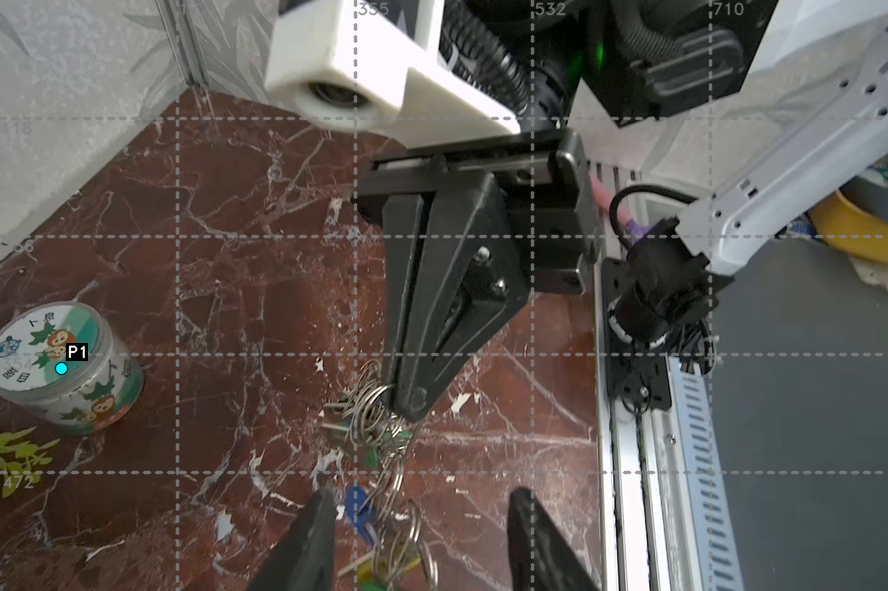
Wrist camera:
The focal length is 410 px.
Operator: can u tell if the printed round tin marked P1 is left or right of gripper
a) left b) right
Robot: a
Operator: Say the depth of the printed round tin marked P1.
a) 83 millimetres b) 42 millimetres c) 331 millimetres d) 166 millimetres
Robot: c
